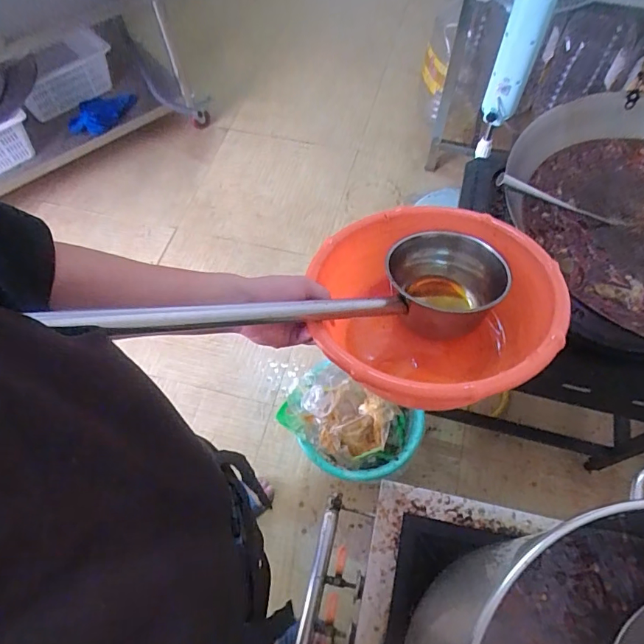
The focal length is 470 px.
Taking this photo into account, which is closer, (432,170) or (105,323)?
(105,323)

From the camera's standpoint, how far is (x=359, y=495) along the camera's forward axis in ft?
4.291

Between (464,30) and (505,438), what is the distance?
3.219 ft

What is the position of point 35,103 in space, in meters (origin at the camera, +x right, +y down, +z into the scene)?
(-0.804, -0.613, 1.334)

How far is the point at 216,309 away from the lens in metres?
0.453

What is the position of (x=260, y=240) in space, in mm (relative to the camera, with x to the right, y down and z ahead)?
(-212, -281, 1627)

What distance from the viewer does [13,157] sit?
1477 millimetres

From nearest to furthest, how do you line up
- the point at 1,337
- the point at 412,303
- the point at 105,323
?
1. the point at 1,337
2. the point at 105,323
3. the point at 412,303

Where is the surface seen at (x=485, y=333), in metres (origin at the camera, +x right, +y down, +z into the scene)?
(0.208, 0.014, 0.592)

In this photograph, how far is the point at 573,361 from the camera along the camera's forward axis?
84.8 cm

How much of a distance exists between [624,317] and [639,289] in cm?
5.2

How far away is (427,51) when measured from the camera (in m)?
1.001

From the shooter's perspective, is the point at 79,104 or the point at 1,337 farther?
the point at 79,104

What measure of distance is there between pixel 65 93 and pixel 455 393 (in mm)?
1360

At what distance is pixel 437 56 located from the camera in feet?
3.339

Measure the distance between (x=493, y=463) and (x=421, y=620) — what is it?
0.556 meters

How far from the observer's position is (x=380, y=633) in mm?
867

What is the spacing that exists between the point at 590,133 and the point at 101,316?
0.795 meters

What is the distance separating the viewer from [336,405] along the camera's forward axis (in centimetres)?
111.9

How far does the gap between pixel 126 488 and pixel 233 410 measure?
1.195m

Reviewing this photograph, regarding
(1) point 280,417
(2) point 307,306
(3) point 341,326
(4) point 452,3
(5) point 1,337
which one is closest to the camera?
(5) point 1,337

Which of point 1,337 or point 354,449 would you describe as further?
point 354,449

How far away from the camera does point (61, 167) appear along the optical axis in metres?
1.591
